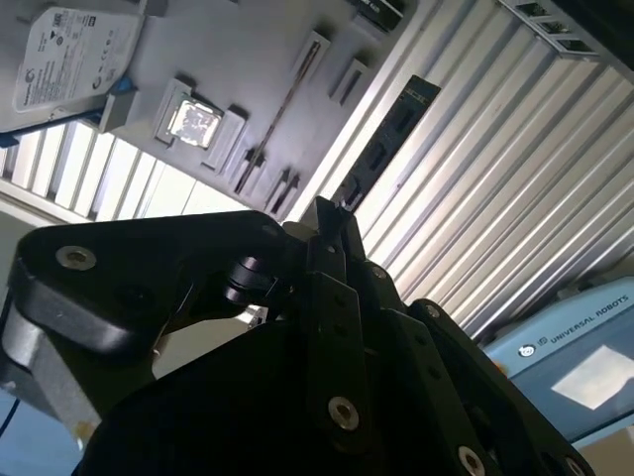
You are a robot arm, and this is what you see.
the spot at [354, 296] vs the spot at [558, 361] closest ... the spot at [354, 296]
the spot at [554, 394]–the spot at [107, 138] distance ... 54 cm
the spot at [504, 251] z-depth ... 39 cm
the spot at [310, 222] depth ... 15 cm
